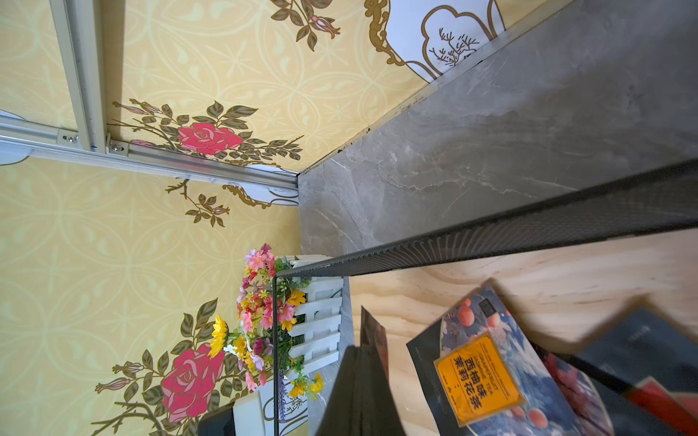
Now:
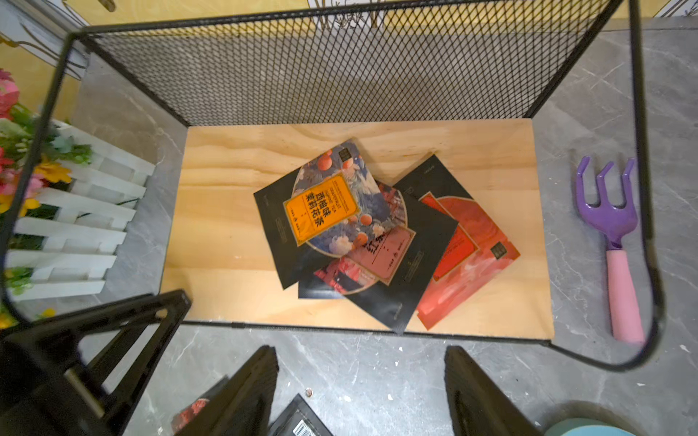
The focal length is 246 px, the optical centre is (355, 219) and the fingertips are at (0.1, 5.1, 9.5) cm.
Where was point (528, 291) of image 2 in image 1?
out of view
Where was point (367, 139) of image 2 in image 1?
[513, 279]
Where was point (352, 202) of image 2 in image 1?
[511, 384]
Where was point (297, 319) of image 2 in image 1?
out of view
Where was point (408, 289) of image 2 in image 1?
out of view
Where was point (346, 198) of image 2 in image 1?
[502, 376]
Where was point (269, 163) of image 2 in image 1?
[412, 312]
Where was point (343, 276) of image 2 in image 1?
out of view
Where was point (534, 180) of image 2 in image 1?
out of view
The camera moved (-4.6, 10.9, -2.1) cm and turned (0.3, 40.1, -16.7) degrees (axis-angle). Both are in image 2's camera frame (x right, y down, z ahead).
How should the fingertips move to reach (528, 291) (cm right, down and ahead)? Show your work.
In image 1: out of view, so can't triangulate
Depth by eye: about 16.8 cm
Right of the camera: about 11.8 cm
Down from the camera: about 4.6 cm
Offset = (right, down, depth) - fingertips = (11.8, 4.6, 16.8) - (0.1, 5.1, 9.5) = (11.7, -0.5, 7.3) cm
If I closed now, would that point be between the fingertips? no
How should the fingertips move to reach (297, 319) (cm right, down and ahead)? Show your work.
In image 1: out of view, so can't triangulate
Depth by eye: about 17.9 cm
Right of the camera: about -4.3 cm
Down from the camera: about 6.8 cm
Offset = (right, down, depth) - fingertips = (-4.3, 6.8, 17.9) - (0.1, 5.1, 9.5) = (-4.4, 1.7, 8.4) cm
If I closed now, would that point be between the fingertips? no
